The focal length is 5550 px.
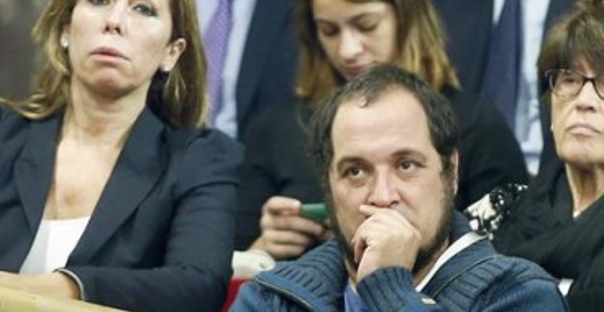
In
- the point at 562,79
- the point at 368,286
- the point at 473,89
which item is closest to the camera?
the point at 368,286

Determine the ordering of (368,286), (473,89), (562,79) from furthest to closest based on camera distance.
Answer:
(473,89) > (562,79) > (368,286)

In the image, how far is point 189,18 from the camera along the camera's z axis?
12242 millimetres

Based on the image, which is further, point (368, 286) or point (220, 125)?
point (220, 125)

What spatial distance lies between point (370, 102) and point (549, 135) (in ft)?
8.24

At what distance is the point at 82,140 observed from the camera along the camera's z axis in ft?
39.5

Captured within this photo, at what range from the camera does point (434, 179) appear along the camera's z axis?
1035 cm

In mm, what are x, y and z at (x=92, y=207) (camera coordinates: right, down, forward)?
(-443, 109, 11754)

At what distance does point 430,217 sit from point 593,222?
131 centimetres

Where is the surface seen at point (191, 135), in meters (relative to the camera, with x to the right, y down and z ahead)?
(-0.24, -0.04, 11.94)

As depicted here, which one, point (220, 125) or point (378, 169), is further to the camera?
point (220, 125)

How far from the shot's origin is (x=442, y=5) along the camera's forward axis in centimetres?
1473

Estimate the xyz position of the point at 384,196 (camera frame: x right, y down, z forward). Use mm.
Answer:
(153, 74, 10267)

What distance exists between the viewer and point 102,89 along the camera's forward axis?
1201 cm

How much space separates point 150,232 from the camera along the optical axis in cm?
1158

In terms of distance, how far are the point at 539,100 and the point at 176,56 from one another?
89 cm

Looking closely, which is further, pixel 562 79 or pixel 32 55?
pixel 32 55

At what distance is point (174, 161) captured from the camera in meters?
11.8

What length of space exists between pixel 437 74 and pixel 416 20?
0.63 ft

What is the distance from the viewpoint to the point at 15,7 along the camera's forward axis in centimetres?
1634

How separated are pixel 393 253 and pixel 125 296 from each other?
1132 millimetres

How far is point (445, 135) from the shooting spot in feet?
34.3

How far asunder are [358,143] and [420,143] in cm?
12
